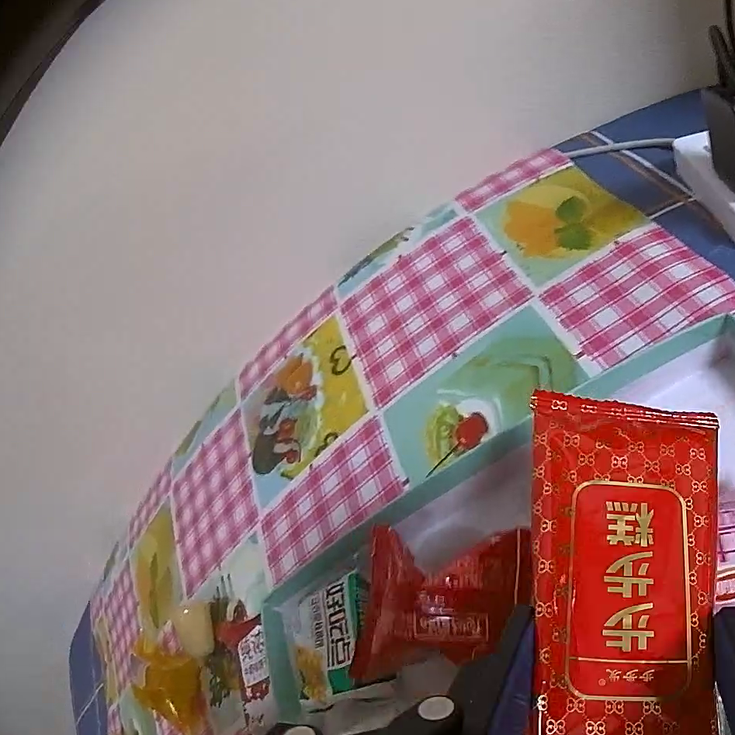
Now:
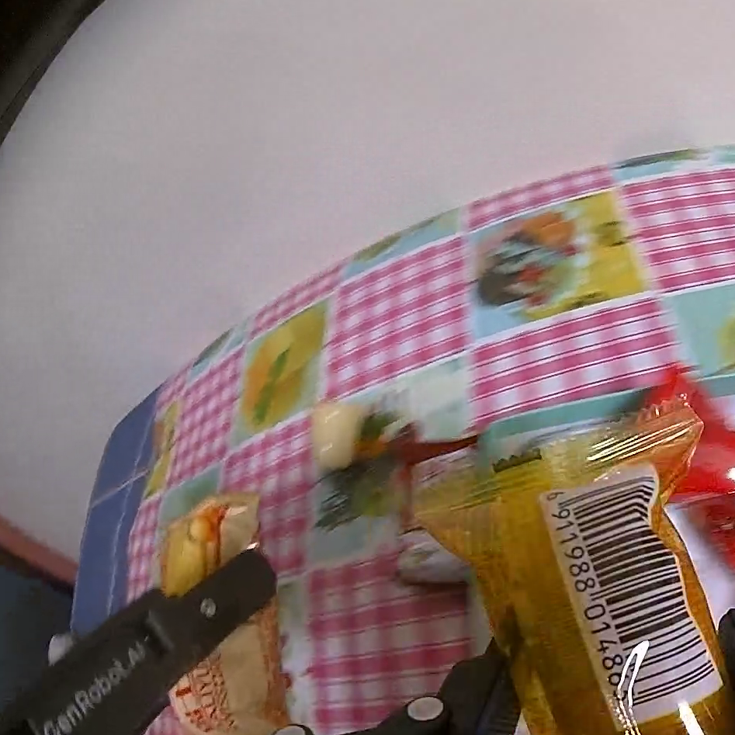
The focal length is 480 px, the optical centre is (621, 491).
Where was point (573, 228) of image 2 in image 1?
[310, 368]
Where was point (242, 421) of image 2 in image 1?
[146, 624]
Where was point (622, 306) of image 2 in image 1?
[351, 437]
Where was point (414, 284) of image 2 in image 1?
[216, 468]
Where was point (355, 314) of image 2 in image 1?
[187, 508]
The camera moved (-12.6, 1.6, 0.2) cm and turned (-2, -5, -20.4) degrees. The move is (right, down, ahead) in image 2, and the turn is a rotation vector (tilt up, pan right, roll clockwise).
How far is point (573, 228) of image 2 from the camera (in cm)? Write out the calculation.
Match in image 1: (310, 368)
Lens distortion: too large to triangulate
Depth by eye: about 31.0 cm
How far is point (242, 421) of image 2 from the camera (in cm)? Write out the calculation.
Match in image 1: (146, 624)
Lens distortion: too large to triangulate
Depth by eye: about 31.3 cm
